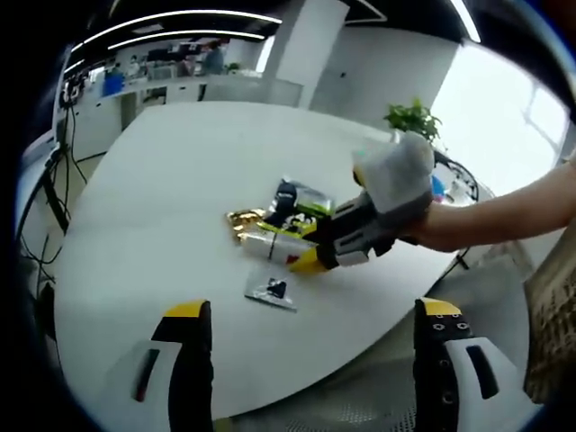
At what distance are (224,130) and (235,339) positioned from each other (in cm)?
56.9

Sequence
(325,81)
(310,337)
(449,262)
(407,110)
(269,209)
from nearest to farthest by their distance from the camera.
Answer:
(310,337) < (269,209) < (449,262) < (407,110) < (325,81)

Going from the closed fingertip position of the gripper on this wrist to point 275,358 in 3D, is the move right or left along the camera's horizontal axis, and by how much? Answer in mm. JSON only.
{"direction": "left", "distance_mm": 29}

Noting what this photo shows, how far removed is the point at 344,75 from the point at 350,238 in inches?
134.28

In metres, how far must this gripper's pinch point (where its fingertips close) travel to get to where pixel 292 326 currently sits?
0.094

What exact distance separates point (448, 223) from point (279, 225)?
23.4 cm

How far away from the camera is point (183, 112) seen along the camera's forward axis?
1.899ft

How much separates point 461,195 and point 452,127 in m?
1.323

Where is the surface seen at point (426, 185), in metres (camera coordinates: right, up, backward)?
(0.107, 0.032, -0.145)

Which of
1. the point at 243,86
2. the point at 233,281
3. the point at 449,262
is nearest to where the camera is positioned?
the point at 233,281

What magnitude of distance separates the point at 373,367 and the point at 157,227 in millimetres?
342

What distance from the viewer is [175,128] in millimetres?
457

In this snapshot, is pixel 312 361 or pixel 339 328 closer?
pixel 312 361

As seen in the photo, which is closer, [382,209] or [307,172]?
[382,209]

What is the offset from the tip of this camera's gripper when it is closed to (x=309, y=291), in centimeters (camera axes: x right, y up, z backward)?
(0.5, -3.7, -10.4)

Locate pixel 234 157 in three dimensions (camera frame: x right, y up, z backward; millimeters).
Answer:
(-169, 147, -404)

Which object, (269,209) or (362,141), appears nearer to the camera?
(269,209)

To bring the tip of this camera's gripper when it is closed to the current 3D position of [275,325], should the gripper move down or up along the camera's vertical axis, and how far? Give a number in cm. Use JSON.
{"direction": "down", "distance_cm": 6.3}

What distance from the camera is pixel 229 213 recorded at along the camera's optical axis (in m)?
0.279

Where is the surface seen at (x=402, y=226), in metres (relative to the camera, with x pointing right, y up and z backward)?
(0.096, -0.005, -0.175)

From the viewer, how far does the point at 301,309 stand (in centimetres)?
20.8

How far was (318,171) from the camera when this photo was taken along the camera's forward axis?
1.538 feet

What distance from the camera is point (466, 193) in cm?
107.3

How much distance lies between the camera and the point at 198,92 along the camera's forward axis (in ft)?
4.792

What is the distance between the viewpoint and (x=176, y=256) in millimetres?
199

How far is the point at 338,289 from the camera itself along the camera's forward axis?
0.242m

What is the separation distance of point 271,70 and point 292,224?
2.841 m
